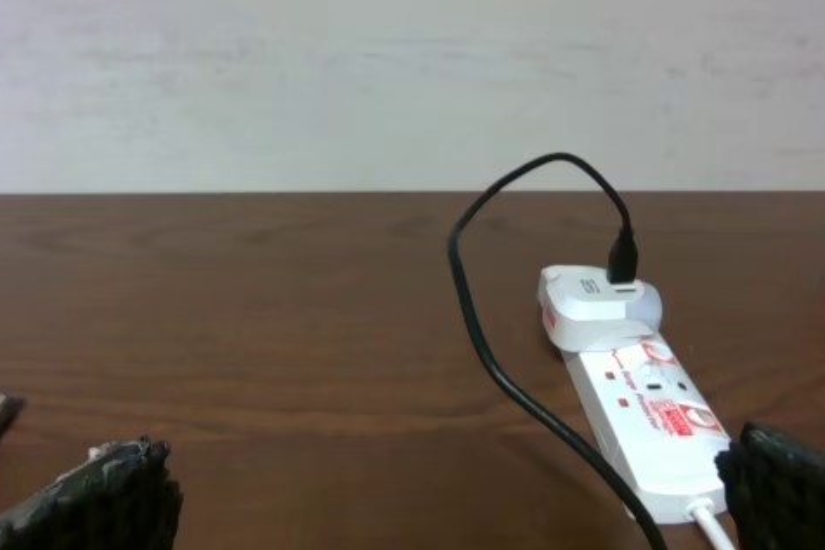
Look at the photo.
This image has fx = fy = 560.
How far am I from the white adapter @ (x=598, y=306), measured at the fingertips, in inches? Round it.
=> about 11 inches
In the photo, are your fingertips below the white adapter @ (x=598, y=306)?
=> yes
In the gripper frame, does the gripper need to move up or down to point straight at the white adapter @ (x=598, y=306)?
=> down
